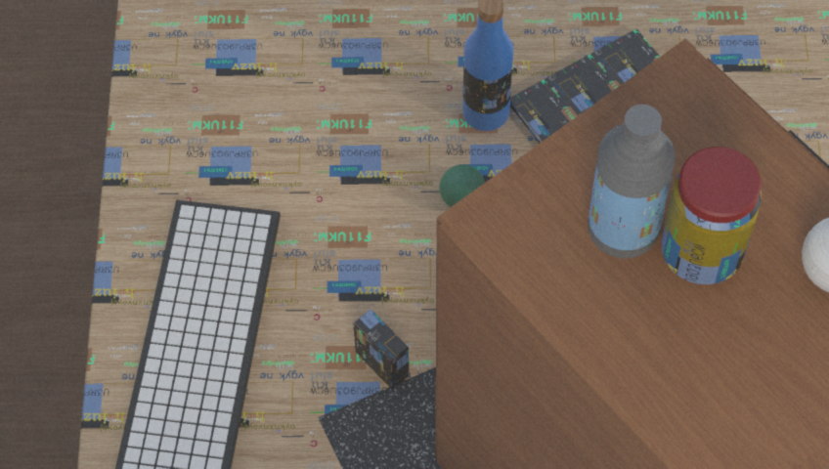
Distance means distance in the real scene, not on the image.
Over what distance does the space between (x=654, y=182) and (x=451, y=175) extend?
0.76 m

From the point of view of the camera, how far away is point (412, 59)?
2.45 metres

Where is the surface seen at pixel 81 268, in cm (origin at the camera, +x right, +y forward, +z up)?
(-58.9, 335.9, -6.0)

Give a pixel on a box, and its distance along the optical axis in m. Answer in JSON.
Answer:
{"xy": [381, 349], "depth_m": 2.165}

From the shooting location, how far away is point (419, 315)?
2.27 m

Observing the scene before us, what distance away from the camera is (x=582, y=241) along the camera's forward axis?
1.68 meters

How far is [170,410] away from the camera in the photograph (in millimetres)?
2199

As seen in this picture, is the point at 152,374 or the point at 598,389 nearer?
the point at 598,389

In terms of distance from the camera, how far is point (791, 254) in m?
1.67

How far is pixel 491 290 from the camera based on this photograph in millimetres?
1678

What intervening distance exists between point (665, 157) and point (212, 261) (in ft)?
2.83

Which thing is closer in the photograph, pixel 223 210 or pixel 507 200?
pixel 507 200

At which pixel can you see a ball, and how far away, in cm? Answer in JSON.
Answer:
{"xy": [459, 183], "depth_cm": 229.9}

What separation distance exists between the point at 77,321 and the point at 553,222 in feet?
5.82

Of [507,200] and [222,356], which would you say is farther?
[222,356]

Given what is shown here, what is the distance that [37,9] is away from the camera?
3.63 meters

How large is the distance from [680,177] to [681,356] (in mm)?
162

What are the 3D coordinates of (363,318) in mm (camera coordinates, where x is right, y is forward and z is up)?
(-59, 2184, -96)

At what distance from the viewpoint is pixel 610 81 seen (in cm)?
241.7
